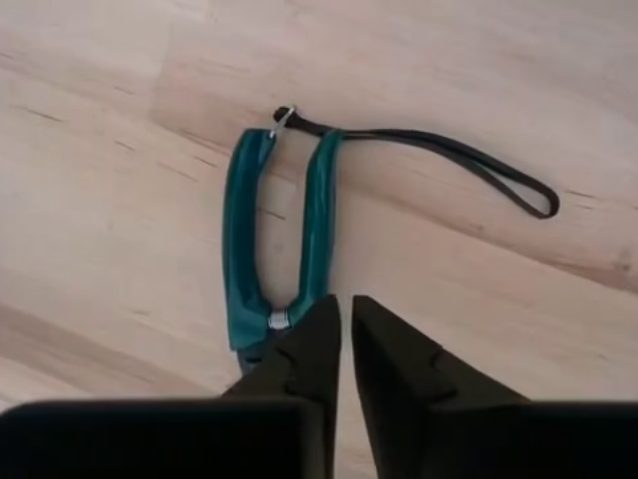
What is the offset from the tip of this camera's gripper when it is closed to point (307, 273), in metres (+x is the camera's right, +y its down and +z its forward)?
(-0.012, -0.005, 0.075)

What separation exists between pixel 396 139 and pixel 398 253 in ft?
0.159

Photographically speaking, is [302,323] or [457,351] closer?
[302,323]

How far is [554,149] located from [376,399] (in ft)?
0.471

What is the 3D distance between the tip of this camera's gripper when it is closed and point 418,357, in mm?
39

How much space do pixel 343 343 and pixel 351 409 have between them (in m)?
0.033

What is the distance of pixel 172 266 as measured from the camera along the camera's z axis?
0.650ft

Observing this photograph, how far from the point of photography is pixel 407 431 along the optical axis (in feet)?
0.212

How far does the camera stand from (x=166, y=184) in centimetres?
19.2

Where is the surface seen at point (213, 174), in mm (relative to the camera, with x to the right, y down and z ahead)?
(-47, -29, 190)

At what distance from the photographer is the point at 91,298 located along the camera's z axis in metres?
0.204

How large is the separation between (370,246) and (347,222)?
14mm

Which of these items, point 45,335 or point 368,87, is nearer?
point 368,87

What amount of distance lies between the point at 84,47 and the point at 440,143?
6.32 inches

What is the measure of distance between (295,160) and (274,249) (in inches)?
1.59

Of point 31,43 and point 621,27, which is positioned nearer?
point 621,27

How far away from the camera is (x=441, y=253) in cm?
18.6

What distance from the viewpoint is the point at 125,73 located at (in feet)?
0.613

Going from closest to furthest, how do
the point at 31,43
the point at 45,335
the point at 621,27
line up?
the point at 621,27 → the point at 31,43 → the point at 45,335

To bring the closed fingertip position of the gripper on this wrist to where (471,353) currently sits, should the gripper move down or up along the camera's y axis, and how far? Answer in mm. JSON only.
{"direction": "down", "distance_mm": 30}

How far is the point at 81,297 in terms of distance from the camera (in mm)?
205

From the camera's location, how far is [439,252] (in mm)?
186

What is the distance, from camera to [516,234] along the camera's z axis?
0.599 feet

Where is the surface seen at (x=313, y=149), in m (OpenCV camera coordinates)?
(-0.003, -0.038, 0.184)

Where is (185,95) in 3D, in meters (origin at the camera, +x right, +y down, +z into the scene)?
(-0.058, -0.063, 0.186)

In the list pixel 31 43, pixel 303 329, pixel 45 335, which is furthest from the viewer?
pixel 45 335

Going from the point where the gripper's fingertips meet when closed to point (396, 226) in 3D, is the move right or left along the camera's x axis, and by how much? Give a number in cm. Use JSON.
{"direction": "right", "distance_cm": 2.6}
